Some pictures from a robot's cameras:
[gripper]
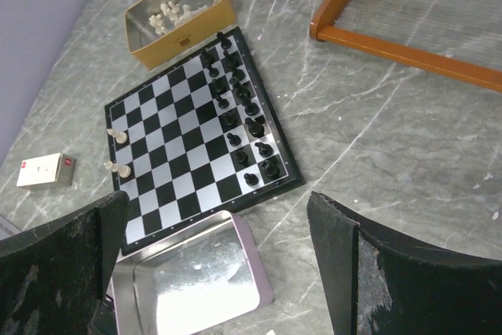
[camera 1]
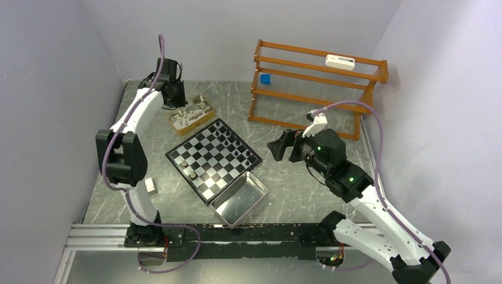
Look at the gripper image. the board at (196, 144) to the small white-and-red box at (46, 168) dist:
30.3 cm
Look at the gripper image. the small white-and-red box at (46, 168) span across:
6.2 cm
